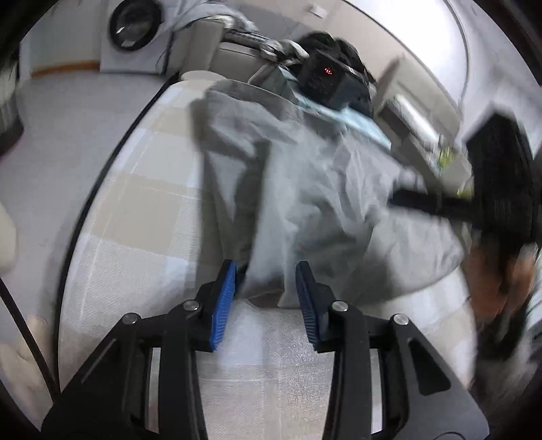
3D distance between the surface at [329, 160] and the surface at [263, 308] = 261 mm.
the surface at [217, 73] distance from lens = 1159 mm.
the surface at [212, 47] distance from the surface at [193, 285] = 1439 mm.
camera range to the surface at [187, 286] = 147 mm.
direct distance the surface at [187, 286]–the surface at [242, 251] = 52 mm.
the surface at [212, 47] observed depth = 1002 mm.
